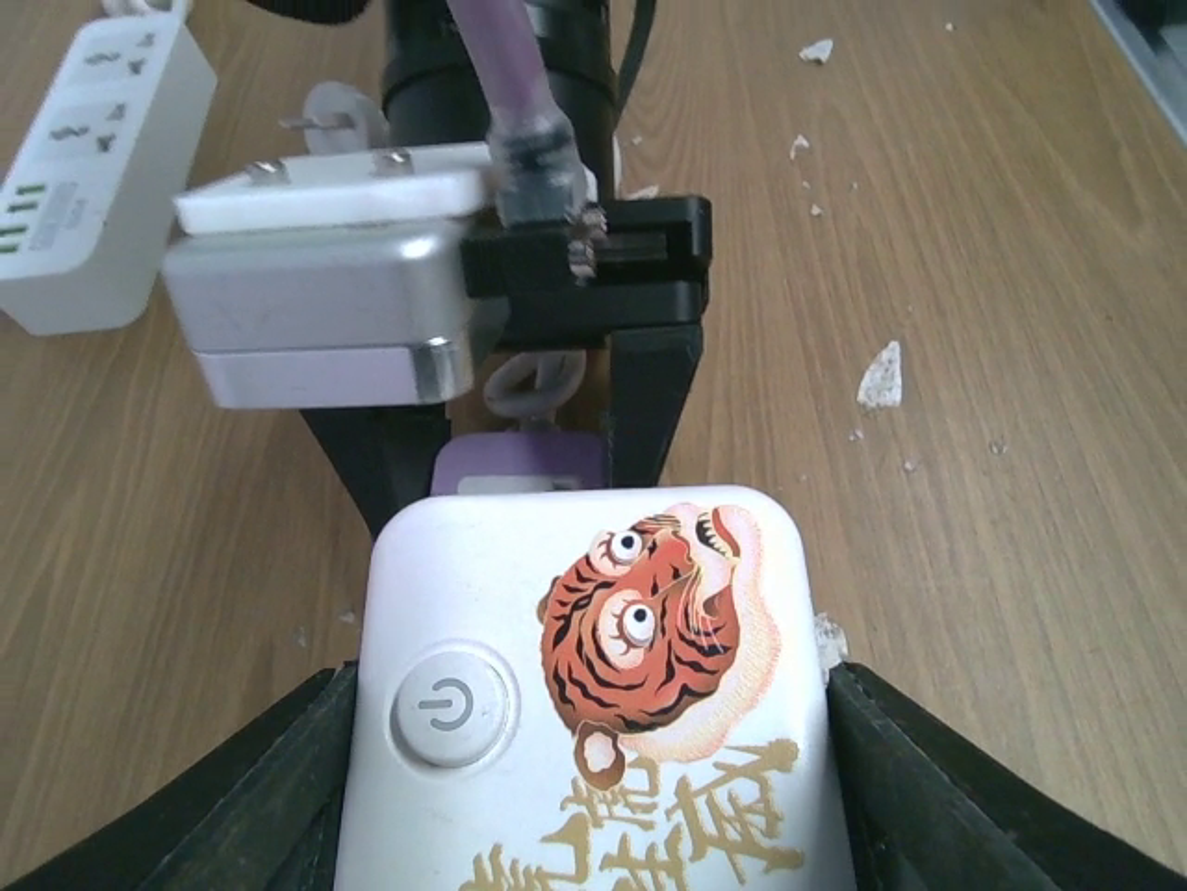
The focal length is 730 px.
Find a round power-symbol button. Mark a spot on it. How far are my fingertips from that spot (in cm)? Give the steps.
Where the fingertips would meet: at (596, 714), depth ≈ 9.5 cm
Round power-symbol button: at (451, 710), depth ≈ 8.2 cm
Ahead = object depth - fingertip depth = 8.2 - 9.5 = -1.3 cm
Right of the fingertips ≈ -1.7 cm
Down from the fingertips ≈ -0.5 cm
Distance = √(ahead² + right² + down²) = √((-1.3)² + (-1.7)² + (-0.5)²) = 2.2 cm
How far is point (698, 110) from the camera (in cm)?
30.9
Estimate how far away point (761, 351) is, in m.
0.246
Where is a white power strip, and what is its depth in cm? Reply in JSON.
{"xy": [104, 158], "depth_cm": 28.1}
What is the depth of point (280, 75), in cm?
34.9
